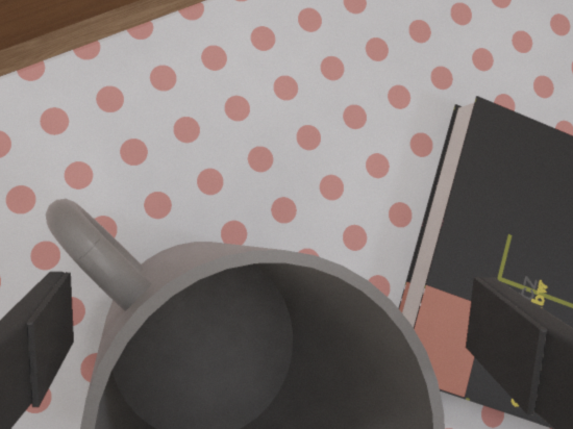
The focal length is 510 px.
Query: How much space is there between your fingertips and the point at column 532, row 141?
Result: The gap from the gripper tips to the point at column 532, row 141 is around 18.0 cm.
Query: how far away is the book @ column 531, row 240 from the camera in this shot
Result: The z-distance from the camera to the book @ column 531, row 240 is 23.5 cm.
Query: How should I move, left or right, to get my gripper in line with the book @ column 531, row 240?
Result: To grasp the book @ column 531, row 240, the jaws have to slide right.
